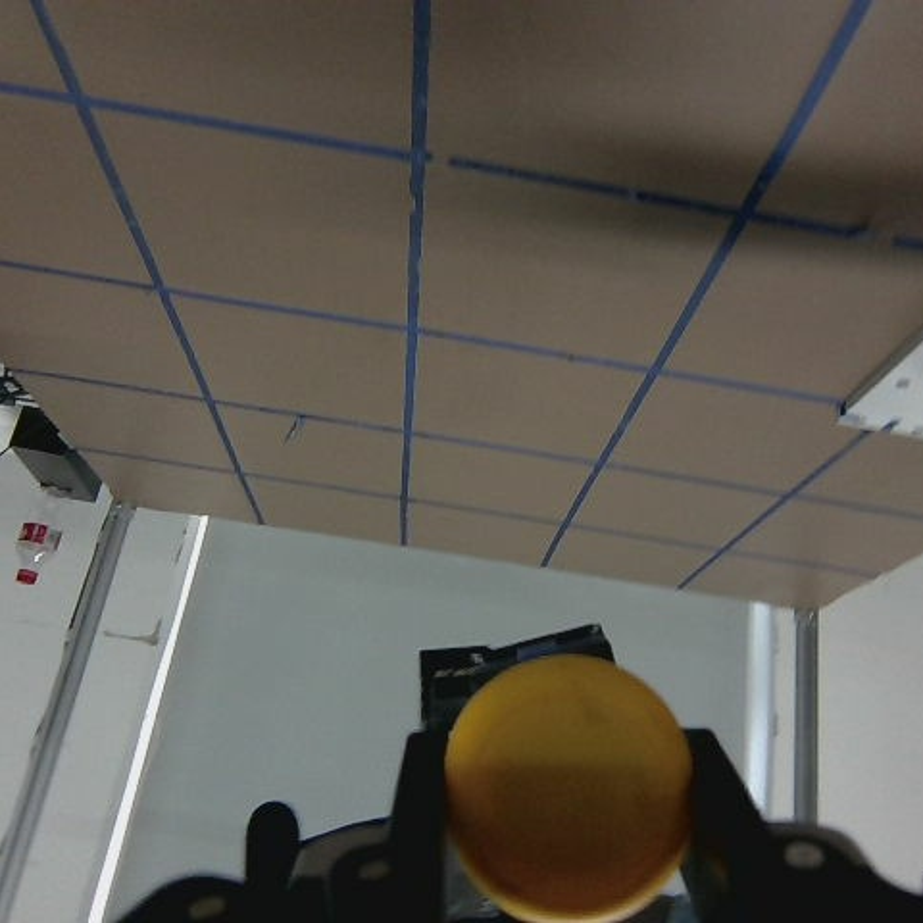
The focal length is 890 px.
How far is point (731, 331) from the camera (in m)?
0.798
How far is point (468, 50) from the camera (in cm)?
54.6
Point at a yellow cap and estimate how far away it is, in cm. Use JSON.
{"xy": [570, 758], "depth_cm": 13.6}
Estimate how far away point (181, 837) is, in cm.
231.6
